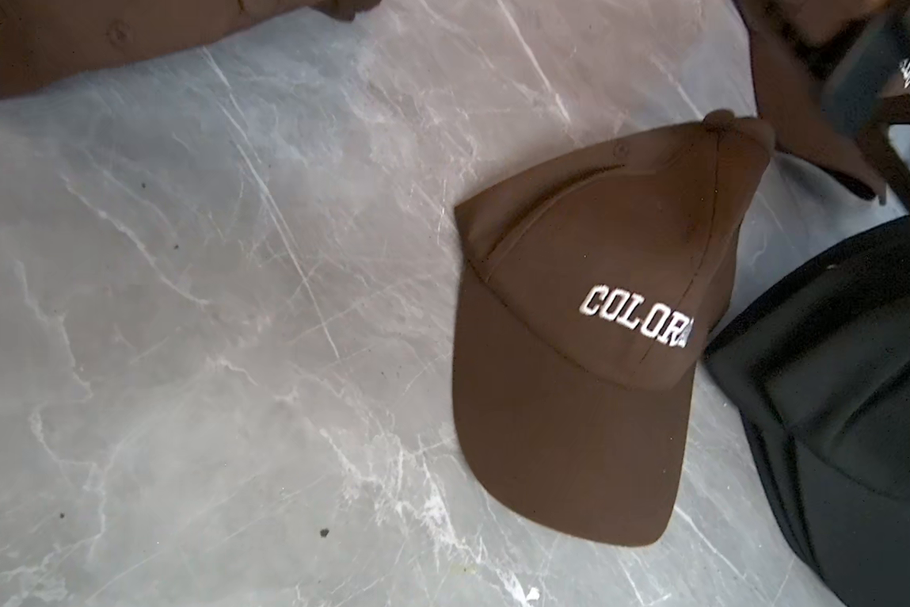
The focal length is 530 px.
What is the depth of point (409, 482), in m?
0.276
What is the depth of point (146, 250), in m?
0.254
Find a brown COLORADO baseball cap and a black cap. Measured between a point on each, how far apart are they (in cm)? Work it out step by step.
Brown COLORADO baseball cap: pixel (595, 242), depth ≈ 27.4 cm
Black cap: pixel (860, 368), depth ≈ 31.5 cm
Gap across the image ≈ 17.7 cm
Depth gap = 31.5 - 27.4 = 4.1 cm
Straight-line distance = √(gap across the image² + depth gap²) = √(17.7² + 4.1²) = 18.2 cm
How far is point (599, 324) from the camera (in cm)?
27.5
